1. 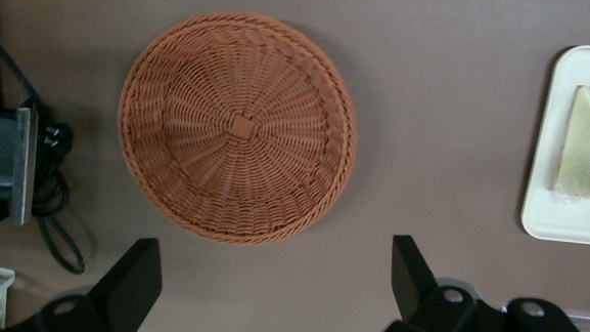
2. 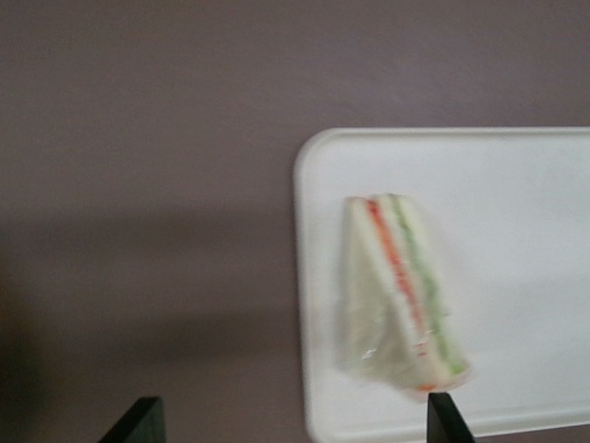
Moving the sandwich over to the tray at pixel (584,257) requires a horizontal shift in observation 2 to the right.
